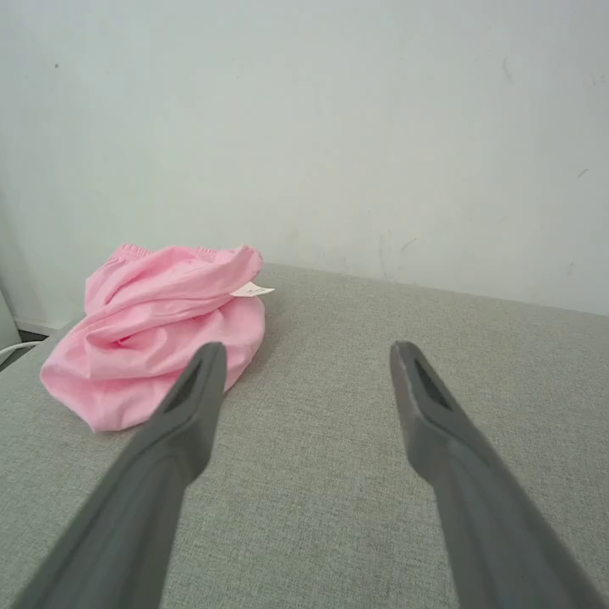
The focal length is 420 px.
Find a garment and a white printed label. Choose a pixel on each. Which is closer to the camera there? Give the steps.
Garment: at (161, 305), depth ≈ 30.5 cm
White printed label: at (252, 290), depth ≈ 33.9 cm
Compare the depths: 30.5 < 33.9
Closer: garment
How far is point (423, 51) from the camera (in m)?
0.498
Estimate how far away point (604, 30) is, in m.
0.441
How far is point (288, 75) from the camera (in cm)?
55.1
